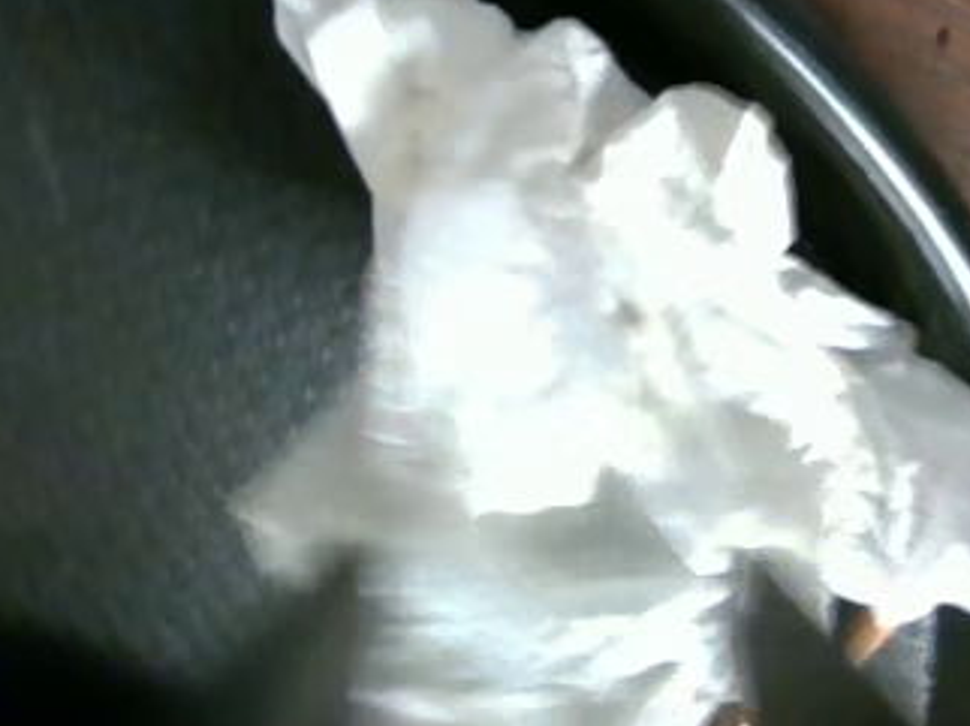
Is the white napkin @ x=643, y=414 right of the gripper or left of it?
right
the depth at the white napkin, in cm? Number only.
10.1
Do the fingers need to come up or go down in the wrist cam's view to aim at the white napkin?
up
